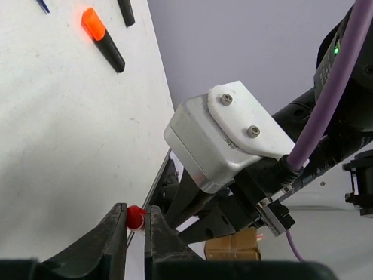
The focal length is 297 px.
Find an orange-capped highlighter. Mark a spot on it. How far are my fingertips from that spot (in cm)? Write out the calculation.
Where the fingertips would meet: at (137, 212), depth ≈ 14.9 cm
Orange-capped highlighter: at (103, 40), depth ≈ 42.2 cm
Ahead = object depth - fingertip depth = 42.2 - 14.9 = 27.3 cm
Right of the fingertips ≈ -5.8 cm
Down from the fingertips ≈ -21.5 cm
Total distance = sqrt(ahead^2 + right^2 + down^2) = sqrt(27.3^2 + (-5.8)^2 + (-21.5)^2) = 35.2 cm
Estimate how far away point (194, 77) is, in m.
0.74
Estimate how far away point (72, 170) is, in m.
0.36
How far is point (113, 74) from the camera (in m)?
0.47
